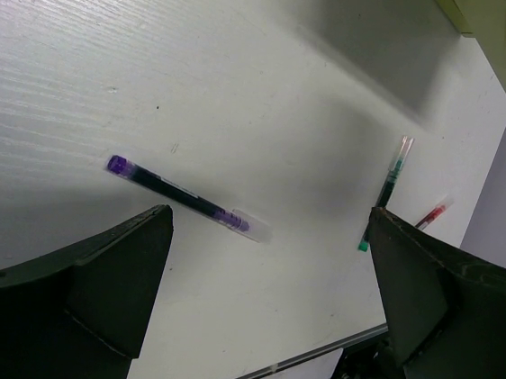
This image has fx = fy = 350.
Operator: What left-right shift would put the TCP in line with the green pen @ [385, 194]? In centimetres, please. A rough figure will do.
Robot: right by 12
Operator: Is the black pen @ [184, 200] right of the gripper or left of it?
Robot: left
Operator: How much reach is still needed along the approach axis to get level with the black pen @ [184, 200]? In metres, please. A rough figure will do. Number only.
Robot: 0.05
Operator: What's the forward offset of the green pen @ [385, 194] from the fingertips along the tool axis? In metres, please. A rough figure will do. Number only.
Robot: 0.16
